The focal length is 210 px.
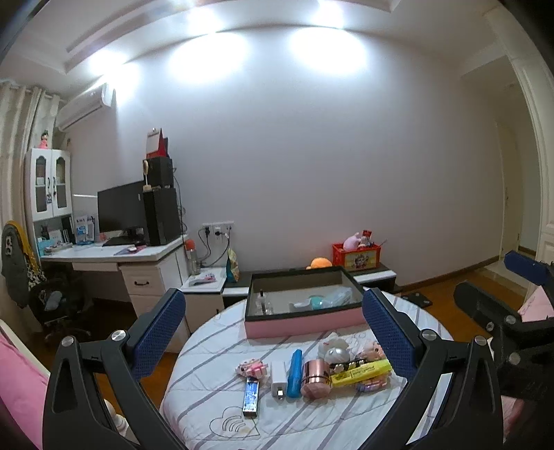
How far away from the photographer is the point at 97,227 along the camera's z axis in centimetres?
152.1

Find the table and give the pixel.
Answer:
[312,419]

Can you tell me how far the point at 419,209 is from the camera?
1555 mm

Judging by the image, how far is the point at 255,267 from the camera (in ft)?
5.263

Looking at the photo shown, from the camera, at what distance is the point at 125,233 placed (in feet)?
4.799

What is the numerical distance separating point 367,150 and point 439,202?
91.4cm

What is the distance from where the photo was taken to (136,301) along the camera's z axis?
107.7 cm

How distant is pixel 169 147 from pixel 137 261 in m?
0.912

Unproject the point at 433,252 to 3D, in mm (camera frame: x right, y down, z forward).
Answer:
(1568, 235, 1628)

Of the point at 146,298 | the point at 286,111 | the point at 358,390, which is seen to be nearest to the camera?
the point at 358,390

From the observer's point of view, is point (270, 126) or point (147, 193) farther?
point (270, 126)

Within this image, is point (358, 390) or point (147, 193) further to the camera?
point (147, 193)

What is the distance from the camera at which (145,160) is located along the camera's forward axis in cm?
116.2

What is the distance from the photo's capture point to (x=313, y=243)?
1.580 metres

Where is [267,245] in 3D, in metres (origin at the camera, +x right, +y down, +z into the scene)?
(-0.034, 0.130, 1.577)

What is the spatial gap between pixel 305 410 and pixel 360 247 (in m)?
1.354

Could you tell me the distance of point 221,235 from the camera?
5.053ft

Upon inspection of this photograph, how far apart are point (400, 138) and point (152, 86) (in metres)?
2.188
